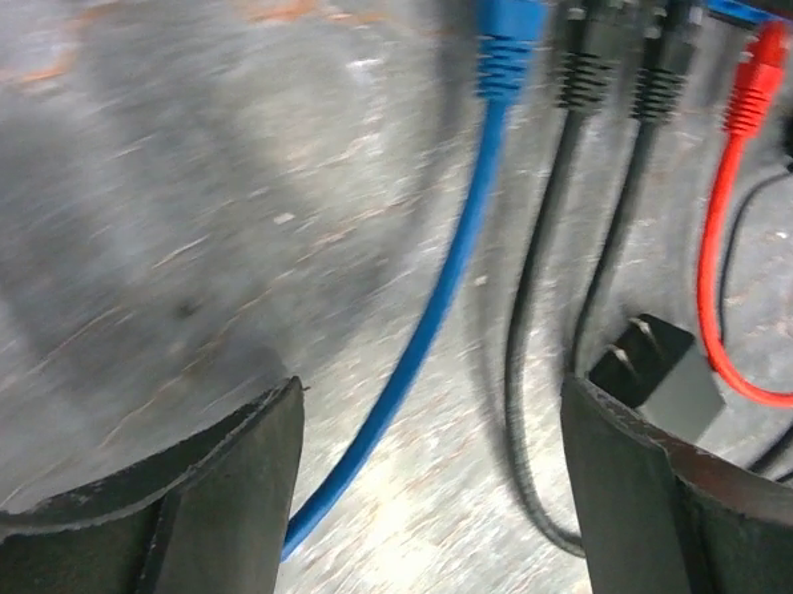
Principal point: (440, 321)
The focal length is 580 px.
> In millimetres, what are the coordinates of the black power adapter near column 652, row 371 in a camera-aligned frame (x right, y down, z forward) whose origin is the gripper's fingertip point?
77, -1, 53
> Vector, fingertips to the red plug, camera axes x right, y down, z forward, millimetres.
101, -94, 29
